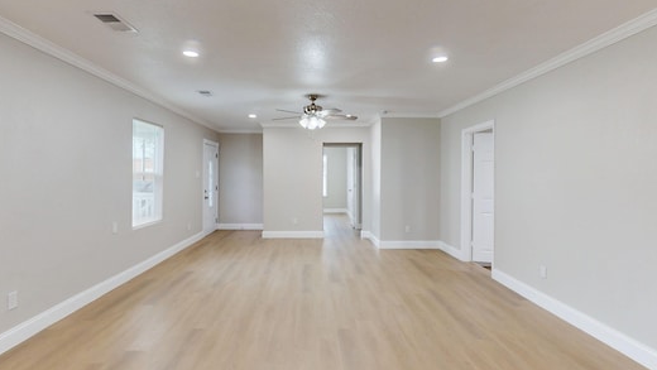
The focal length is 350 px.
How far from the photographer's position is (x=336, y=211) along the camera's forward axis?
1236cm

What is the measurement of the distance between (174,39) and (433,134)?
492 centimetres

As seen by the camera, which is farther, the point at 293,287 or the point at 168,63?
the point at 293,287

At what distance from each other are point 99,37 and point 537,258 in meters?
4.71

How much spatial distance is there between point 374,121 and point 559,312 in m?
4.57

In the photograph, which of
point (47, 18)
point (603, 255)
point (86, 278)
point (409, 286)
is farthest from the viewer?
point (409, 286)

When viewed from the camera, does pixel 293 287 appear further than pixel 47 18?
Yes

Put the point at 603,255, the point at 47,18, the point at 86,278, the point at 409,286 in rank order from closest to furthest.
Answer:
the point at 47,18 → the point at 603,255 → the point at 86,278 → the point at 409,286

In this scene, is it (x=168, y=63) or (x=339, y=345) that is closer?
(x=339, y=345)

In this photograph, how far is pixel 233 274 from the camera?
15.7 feet

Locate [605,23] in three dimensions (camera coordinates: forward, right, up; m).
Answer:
(2.63, 2.04, 1.20)

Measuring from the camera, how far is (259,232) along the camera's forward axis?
821cm

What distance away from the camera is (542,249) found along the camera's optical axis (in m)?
3.78

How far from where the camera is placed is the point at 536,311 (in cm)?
367

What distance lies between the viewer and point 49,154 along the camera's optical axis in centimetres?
304

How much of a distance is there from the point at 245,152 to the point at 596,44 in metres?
7.07

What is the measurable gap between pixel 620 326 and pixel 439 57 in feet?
8.72

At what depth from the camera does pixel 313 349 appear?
9.10 feet

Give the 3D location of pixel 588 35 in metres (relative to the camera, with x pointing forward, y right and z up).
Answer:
(2.86, 2.07, 1.20)

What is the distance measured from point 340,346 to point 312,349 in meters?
0.22

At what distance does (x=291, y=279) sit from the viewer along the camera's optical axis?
4.59 meters

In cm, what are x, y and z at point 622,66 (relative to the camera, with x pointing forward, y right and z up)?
(282, 230, 94)

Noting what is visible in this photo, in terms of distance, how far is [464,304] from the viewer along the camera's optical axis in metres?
3.81
